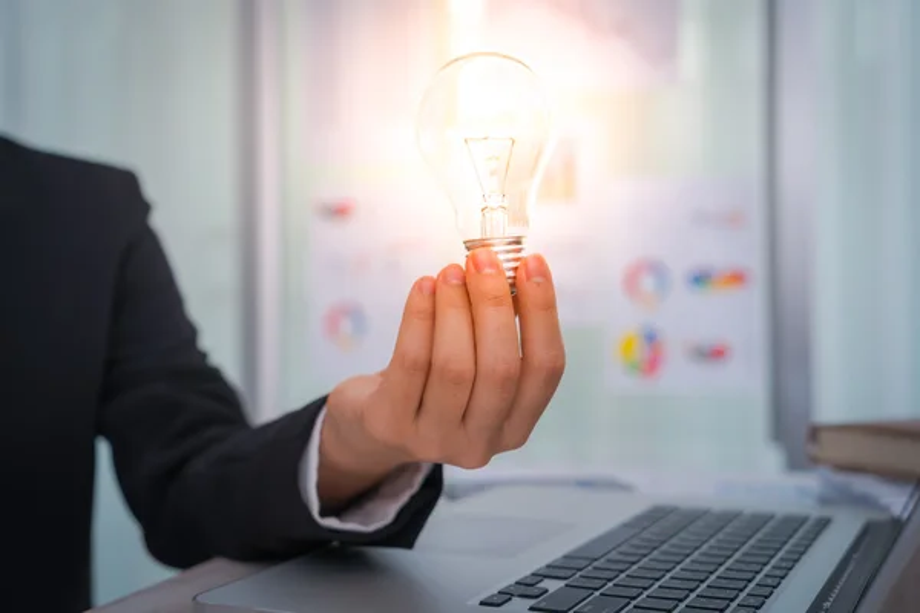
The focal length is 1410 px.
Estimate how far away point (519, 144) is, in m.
0.675
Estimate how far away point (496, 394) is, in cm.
58.8
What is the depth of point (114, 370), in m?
0.949
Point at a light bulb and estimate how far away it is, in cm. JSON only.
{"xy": [486, 147], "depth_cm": 67.0}
